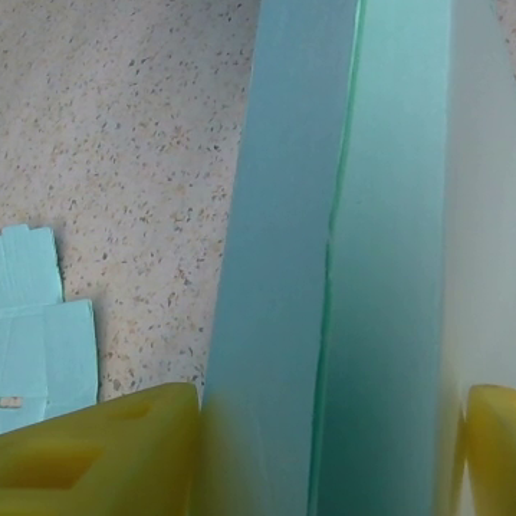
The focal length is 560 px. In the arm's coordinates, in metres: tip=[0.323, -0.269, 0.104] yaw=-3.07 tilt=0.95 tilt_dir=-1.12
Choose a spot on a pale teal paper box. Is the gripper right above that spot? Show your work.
Pale teal paper box: pixel (374, 280)
Spot straight below the gripper: (332, 414)
Gap right in the picture: about 0.011 m
Gap up in the picture: about 0.019 m
Picture right, in the arm's axes = (cos(yaw), sin(yaw)) = (cos(-3.07), sin(-3.07)) = (-0.997, -0.072)
Picture up, in the arm's axes = (-sin(yaw), cos(yaw)) = (0.072, -0.997)
Move = gap right * picture right + gap up * picture up = 0.011 * (-0.997, -0.072) + 0.019 * (0.072, -0.997) = (-0.010, -0.020) m
Target = tip + move = (0.323, -0.269) + (-0.010, -0.020) = (0.313, -0.289) m
Length of the move = sqrt((-0.010)^2 + (-0.020)^2) = 0.022 m
Lined up (within 0.02 m)? 0.022 >= 0.02, so no
